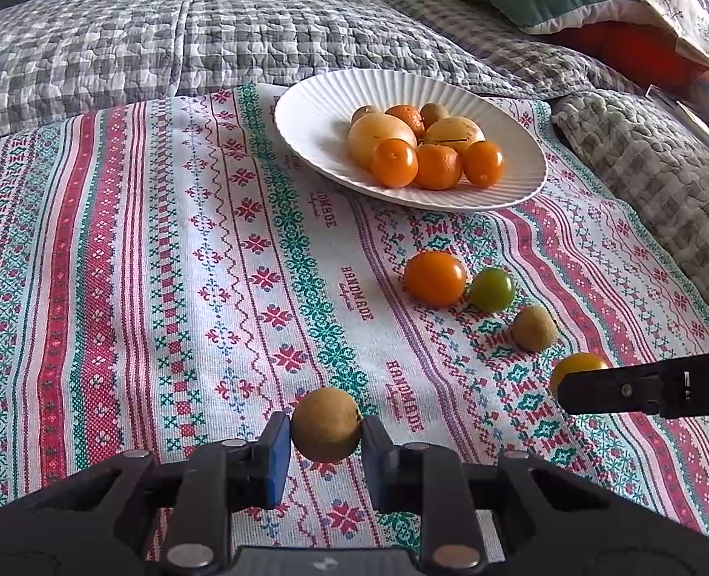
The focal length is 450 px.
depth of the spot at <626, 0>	46.5 centimeters
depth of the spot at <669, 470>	19.9 centimeters
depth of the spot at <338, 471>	18.7 centimeters
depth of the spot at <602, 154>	42.2 centimeters
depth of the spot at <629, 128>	40.1 centimeters
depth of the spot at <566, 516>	6.5 centimeters
